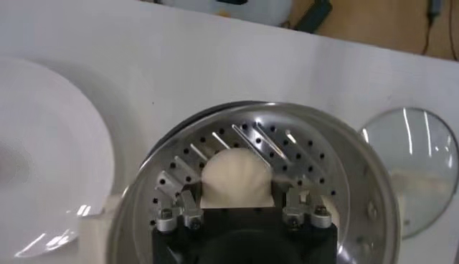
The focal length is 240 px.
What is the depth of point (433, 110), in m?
0.480
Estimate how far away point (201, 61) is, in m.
0.402
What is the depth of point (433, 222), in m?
0.528
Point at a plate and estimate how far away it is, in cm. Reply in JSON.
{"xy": [58, 161], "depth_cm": 38.8}
